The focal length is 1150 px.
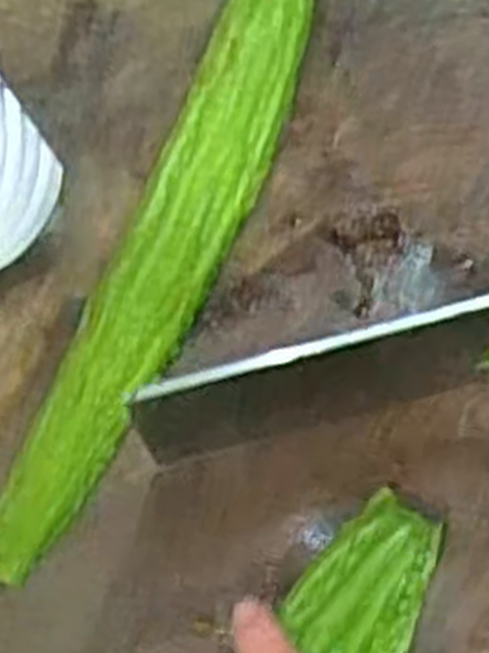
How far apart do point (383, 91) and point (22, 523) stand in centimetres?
21.7

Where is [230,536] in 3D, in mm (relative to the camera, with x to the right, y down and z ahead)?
(-5, 74, 400)

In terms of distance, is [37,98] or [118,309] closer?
[118,309]

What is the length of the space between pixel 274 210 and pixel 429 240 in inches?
2.35

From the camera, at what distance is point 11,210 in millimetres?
407

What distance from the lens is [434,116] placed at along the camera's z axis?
460 mm

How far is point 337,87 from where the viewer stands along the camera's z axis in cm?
46.9

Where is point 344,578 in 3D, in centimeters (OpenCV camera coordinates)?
(3.1, 7.8, 35.0)

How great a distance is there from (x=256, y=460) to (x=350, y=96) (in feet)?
0.502

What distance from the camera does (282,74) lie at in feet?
1.480

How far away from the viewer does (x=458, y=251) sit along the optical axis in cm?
43.8

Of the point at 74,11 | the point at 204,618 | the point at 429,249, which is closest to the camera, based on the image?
the point at 204,618

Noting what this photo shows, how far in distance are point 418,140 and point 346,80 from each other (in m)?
0.039

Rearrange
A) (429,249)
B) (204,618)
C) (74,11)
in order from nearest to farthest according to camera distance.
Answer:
(204,618), (429,249), (74,11)

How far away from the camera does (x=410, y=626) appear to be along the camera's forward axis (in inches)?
14.73

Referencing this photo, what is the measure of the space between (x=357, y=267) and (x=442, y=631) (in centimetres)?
13.9

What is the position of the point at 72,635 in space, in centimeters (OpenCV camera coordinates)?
(-5.9, 10.6, 38.8)

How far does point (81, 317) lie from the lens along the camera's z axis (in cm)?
42.4

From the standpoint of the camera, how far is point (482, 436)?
16.15 inches

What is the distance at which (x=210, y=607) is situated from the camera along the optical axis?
0.389 m

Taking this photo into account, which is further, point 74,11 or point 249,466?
point 74,11

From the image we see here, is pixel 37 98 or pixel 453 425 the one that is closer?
pixel 453 425

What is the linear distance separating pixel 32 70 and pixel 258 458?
0.588ft
